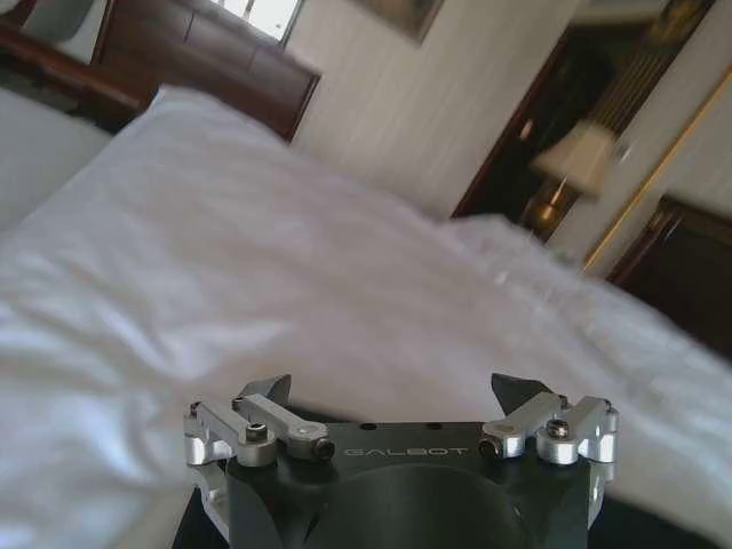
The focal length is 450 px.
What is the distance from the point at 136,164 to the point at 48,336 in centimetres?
45.9

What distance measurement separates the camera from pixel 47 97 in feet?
8.334

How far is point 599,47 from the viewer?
10.542 ft

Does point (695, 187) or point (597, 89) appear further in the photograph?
point (597, 89)

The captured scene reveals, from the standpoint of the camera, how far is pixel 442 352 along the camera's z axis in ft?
2.016

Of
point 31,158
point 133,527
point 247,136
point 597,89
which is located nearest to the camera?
point 133,527

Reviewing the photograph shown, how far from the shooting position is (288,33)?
2937mm

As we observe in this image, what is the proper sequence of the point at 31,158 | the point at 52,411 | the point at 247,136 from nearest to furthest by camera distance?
1. the point at 52,411
2. the point at 31,158
3. the point at 247,136

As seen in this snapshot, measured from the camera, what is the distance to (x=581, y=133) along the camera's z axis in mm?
2381

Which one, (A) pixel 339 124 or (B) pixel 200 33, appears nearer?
(B) pixel 200 33

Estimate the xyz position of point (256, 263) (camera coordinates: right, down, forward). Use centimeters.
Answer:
(-13.7, -2.3, 55.0)

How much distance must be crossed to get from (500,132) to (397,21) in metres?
1.176

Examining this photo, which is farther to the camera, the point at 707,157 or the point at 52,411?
the point at 707,157

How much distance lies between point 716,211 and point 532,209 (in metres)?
0.867

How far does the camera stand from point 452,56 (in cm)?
328.0

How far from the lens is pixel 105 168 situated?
0.638m

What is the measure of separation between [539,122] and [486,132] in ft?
1.311

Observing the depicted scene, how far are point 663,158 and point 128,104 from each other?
2403 millimetres

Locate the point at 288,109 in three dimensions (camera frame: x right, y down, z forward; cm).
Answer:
(-49.7, -106.4, 276.3)

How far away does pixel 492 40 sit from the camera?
3.293 m

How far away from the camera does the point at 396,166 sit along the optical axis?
11.708ft

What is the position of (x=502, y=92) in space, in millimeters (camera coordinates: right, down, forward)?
(1029, -1476, 3480)

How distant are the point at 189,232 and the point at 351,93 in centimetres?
300.4
